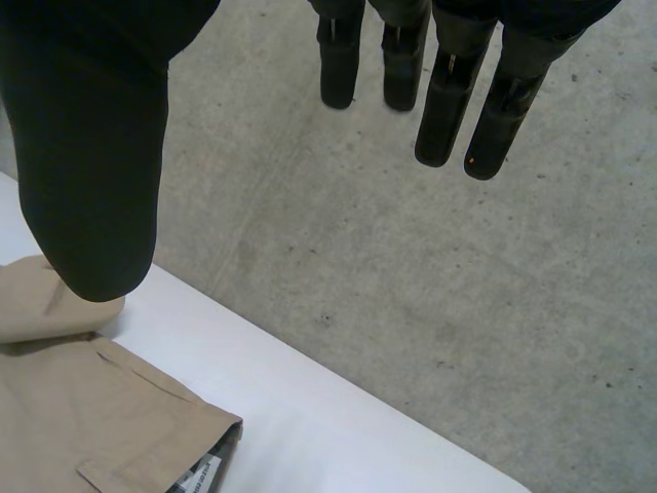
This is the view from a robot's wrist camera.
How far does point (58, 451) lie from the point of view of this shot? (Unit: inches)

11.9

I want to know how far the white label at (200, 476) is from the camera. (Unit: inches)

13.6

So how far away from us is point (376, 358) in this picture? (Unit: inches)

27.2

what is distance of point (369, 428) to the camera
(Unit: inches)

22.9

